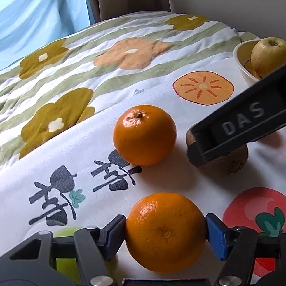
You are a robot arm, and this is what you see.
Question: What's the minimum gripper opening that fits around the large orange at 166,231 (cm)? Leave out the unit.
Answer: 5.0

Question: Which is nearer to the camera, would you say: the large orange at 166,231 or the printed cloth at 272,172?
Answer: large orange

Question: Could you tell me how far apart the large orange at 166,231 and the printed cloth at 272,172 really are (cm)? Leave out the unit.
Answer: 13.9

